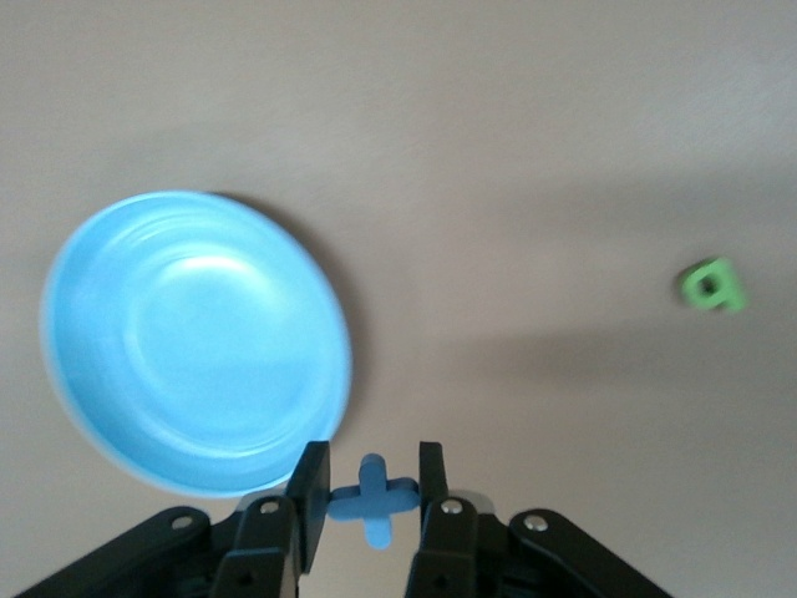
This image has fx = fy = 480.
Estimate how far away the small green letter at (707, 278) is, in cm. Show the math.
Real size ~ 2.9 cm
Edge pixels: (700, 262), (720, 308)
Size in pixels = sqrt((720 - 700)**2 + (308 - 262)**2) = 50 px
Depth = focal length * real size / size in pixels = 480 * 2.9 / 50 = 27.8 cm
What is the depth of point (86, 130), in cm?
29.6
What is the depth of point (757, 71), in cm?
24.4
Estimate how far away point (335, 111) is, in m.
0.28
